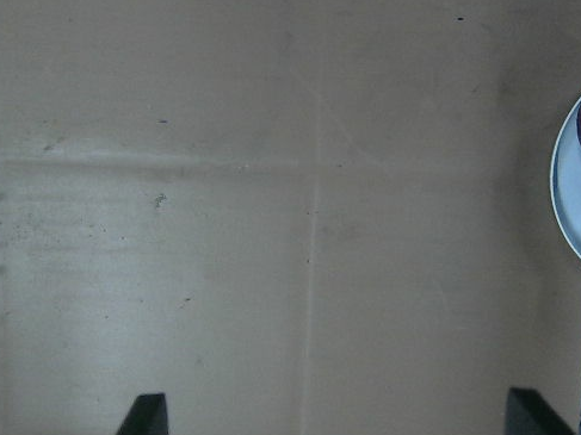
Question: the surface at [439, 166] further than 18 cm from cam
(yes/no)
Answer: Yes

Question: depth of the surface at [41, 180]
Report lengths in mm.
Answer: 434 mm

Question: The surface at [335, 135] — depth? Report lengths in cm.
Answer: 42.8 cm

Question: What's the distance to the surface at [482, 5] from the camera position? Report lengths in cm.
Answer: 41.6 cm

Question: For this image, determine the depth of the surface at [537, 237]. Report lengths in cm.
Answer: 43.6 cm

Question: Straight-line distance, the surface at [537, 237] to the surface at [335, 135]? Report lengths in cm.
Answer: 17.8 cm

